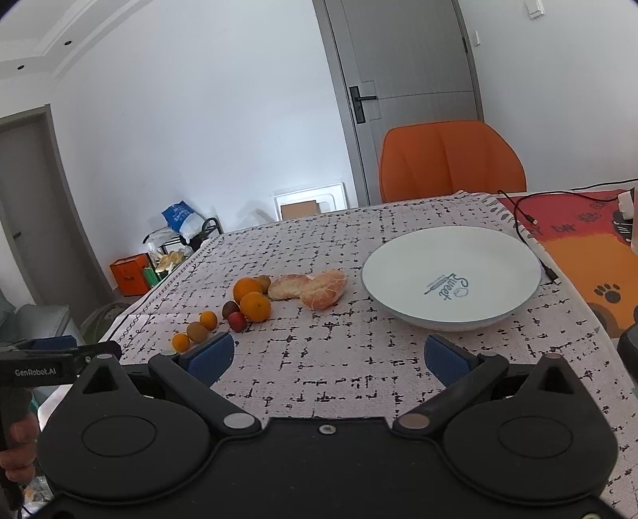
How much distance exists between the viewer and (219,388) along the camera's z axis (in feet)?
0.873

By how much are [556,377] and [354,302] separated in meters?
0.290

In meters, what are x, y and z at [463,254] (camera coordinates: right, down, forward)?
(0.189, -0.008, 0.359)

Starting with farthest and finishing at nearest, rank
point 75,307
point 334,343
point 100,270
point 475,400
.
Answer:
1. point 100,270
2. point 75,307
3. point 334,343
4. point 475,400

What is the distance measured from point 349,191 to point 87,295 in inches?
99.16

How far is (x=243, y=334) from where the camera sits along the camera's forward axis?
345 millimetres

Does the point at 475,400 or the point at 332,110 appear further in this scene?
the point at 332,110

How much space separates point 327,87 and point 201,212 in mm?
1246

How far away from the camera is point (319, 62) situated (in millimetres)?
1508

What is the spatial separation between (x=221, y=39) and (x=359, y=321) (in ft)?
6.630

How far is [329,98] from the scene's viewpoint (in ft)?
5.273

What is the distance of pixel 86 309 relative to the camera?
213.2 cm

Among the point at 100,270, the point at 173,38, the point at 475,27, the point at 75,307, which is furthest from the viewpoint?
the point at 100,270

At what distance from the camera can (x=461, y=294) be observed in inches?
11.96

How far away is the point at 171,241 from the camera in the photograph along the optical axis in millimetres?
2051

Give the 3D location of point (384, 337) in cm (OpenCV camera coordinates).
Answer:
(6.4, 7.7, 28.4)

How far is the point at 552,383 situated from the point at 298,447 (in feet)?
0.245

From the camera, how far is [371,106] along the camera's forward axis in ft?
5.205

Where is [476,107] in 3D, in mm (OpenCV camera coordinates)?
(955, -935, 1471)

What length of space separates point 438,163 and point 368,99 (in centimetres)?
98.6

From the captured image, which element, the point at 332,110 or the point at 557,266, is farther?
the point at 332,110

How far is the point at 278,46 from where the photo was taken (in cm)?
148.2

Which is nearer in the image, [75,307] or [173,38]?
[173,38]
